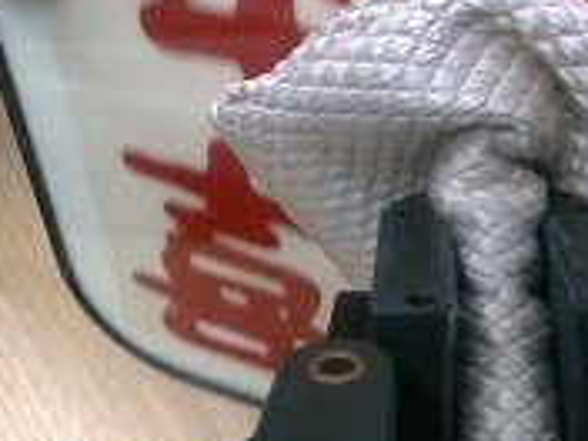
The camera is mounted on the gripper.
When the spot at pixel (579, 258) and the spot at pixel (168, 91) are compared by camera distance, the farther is the spot at pixel (168, 91).
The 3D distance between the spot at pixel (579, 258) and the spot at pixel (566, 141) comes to 1.7 cm.
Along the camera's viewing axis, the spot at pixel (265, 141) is 9.6 cm out.
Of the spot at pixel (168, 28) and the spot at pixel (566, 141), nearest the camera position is the spot at pixel (566, 141).
